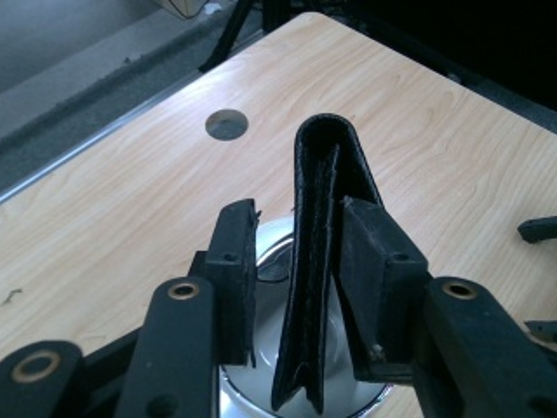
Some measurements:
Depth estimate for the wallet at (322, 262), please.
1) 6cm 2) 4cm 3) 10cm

3)

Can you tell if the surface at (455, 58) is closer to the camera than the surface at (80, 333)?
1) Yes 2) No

2)

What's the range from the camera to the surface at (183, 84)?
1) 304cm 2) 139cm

2)

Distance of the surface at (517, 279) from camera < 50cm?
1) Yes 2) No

1)

